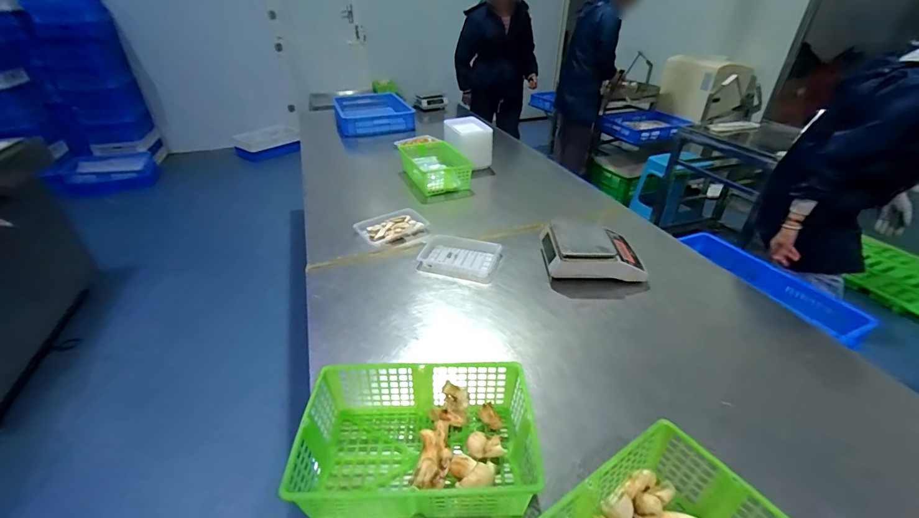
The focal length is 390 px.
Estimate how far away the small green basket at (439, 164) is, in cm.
160.7
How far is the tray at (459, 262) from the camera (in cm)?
110.2
